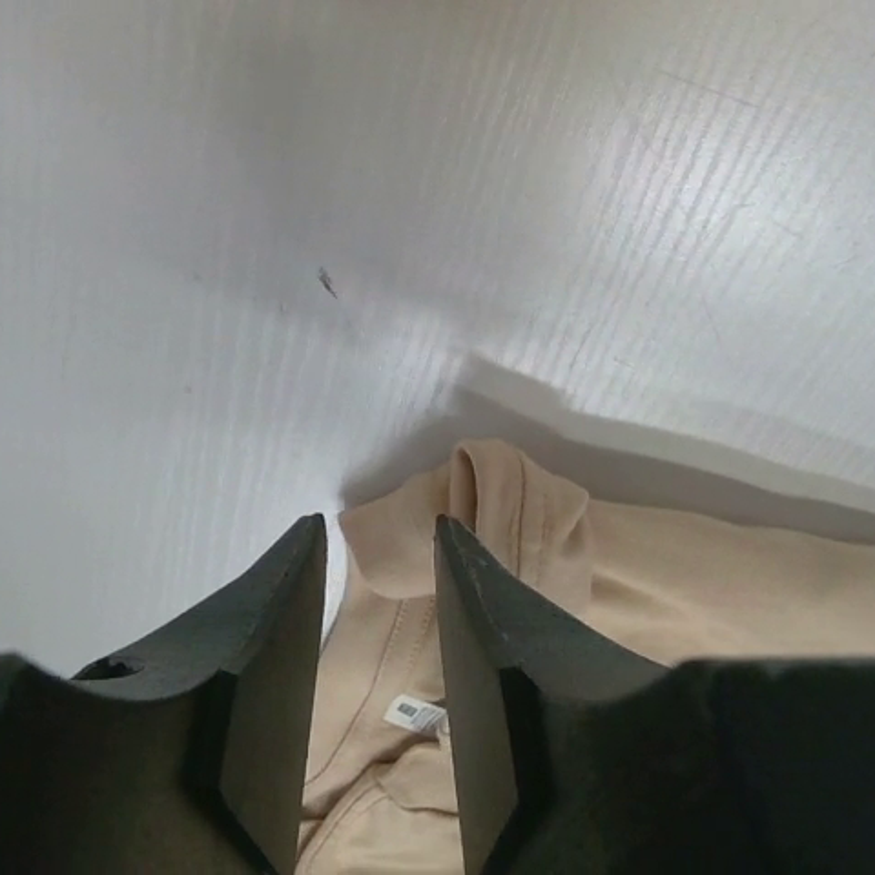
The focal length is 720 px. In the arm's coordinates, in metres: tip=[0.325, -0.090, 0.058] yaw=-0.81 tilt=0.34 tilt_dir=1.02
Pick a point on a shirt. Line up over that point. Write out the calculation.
Shirt: at (711, 584)
Where the gripper would land: (389, 411)
Gap right in the picture ≈ 0.095 m
Gap up in the picture ≈ -0.049 m
Picture right, in the arm's axes = (cos(yaw), sin(yaw)) = (cos(-0.81), sin(-0.81)) = (0.689, -0.724)
Picture up, in the arm's axes = (-sin(yaw), cos(yaw)) = (0.724, 0.689)
Move = gap right × picture right + gap up × picture up = 0.095 × (0.689, -0.724) + (-0.049) × (0.724, 0.689) = (0.030, -0.103) m
Goal = tip + move = (0.325, -0.090) + (0.030, -0.103) = (0.355, -0.193) m
Length of the move = √(0.030² + (-0.103)²) = 0.107 m
Lined up before the move (within 0.02 m)? 0.107 ≥ 0.02, so no
